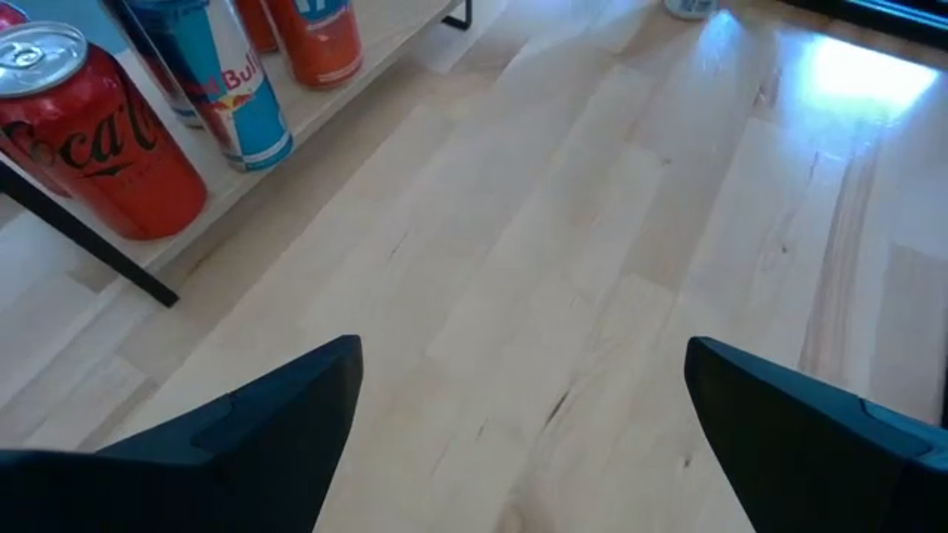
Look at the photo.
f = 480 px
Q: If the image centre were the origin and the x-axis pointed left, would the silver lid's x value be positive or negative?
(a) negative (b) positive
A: (b)
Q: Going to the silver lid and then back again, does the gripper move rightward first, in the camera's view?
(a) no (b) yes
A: (a)
